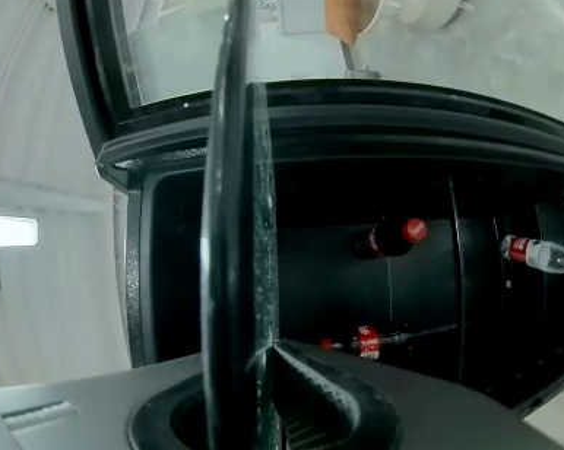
pixel (95,314) camera depth	1.750 meters
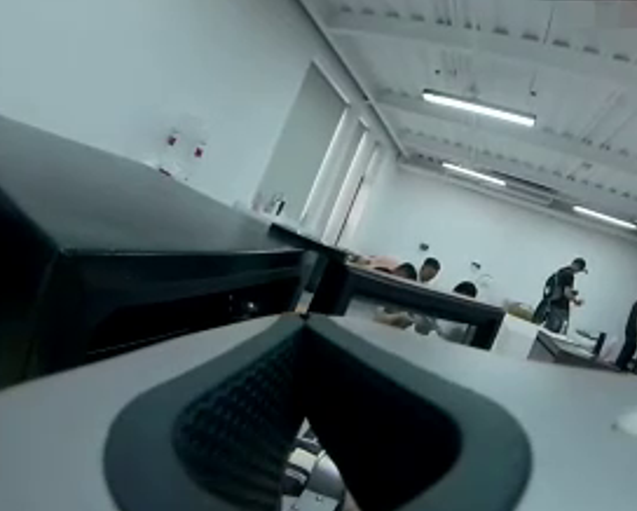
pixel (125,24) camera depth	1.558 meters
